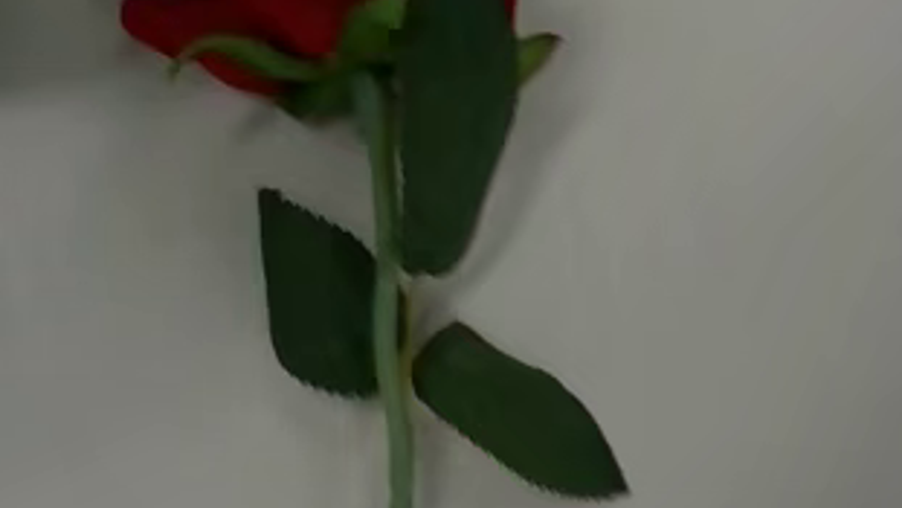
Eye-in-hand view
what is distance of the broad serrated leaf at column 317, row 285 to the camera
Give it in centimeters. I'd estimate 25.7 centimeters.
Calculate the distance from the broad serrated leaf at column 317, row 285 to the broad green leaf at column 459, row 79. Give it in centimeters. It's about 5.9 centimeters.
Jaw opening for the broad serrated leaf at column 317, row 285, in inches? 0.9 inches or so.
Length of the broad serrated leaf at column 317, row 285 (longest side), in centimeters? My estimate is 4.0 centimeters.
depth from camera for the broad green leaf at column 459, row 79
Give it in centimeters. Its depth is about 23.5 centimeters.
